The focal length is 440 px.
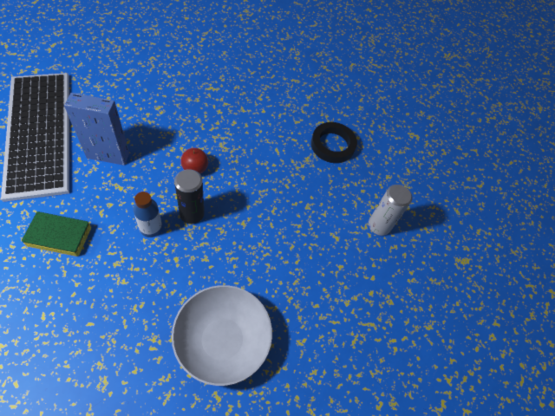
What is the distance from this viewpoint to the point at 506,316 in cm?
90.9

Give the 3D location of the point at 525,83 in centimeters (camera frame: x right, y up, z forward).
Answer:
(74.3, 37.2, 130.2)

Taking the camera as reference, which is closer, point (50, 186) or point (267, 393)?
point (267, 393)

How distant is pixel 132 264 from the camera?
0.873m

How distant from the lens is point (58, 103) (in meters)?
1.038

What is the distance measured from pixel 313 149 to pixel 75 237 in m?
0.568

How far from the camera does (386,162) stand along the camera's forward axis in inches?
42.67

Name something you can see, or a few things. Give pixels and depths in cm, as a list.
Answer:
- bottle (147, 215): 83.5 cm
- bowl (221, 335): 81.8 cm
- can (190, 196): 83.5 cm

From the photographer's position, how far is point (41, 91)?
3.447 ft

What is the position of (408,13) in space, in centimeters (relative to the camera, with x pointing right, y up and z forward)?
(42.7, 63.3, 141.4)

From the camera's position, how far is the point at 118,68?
1.141m

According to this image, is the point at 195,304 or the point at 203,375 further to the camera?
the point at 195,304

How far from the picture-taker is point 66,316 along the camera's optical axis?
80.7cm

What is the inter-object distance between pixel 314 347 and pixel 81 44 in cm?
98.4

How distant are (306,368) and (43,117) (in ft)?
2.662

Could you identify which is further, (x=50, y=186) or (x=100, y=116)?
(x=50, y=186)

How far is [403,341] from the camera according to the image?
85.7 cm

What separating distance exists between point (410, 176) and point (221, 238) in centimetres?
49.1
